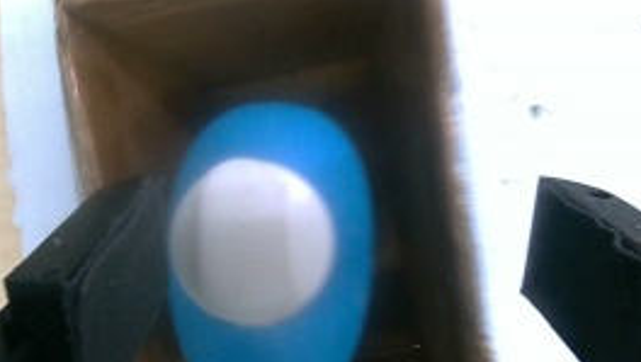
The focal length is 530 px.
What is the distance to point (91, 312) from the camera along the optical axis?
6.8 cm

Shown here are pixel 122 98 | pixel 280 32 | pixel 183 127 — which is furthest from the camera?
pixel 183 127

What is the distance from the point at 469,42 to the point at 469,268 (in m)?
0.198

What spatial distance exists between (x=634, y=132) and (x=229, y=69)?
220 mm

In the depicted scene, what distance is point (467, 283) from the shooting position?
131 mm

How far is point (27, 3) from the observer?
1.033 feet

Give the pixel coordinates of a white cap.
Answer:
(270,273)

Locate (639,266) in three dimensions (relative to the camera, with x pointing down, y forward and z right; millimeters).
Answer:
(12, 74, 43)

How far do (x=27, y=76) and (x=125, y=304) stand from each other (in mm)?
291

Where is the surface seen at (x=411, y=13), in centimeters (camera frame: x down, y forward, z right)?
(-4.7, 14.8, 2.5)

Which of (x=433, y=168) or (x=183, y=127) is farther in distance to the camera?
(x=183, y=127)

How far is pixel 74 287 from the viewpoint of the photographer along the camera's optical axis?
0.211 feet

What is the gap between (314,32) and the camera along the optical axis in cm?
20.8

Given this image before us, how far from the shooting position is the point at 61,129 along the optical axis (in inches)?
12.24

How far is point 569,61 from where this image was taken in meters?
0.294

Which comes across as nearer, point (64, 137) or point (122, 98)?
point (122, 98)

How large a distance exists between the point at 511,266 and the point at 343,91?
5.20 inches

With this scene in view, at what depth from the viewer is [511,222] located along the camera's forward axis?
0.293m
